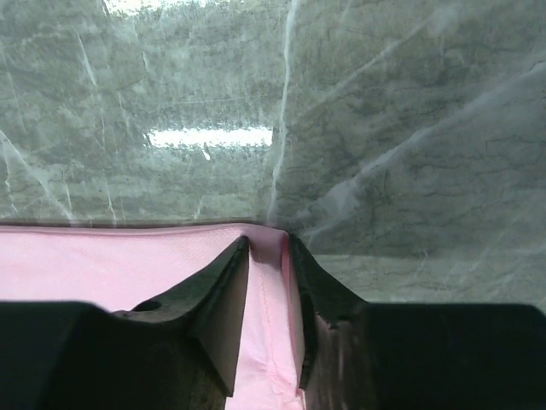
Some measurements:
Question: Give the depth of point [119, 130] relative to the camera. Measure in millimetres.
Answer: Point [119, 130] sits about 137 millimetres away.

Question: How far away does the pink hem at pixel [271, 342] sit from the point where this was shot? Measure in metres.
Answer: Estimated at 0.197 metres.

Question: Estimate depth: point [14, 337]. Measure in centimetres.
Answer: It's about 3.2 centimetres away.

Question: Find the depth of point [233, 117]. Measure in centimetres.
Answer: It's 12.2 centimetres away.

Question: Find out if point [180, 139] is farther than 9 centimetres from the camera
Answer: yes

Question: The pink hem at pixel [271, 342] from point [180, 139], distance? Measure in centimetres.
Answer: It comes to 13.0 centimetres.

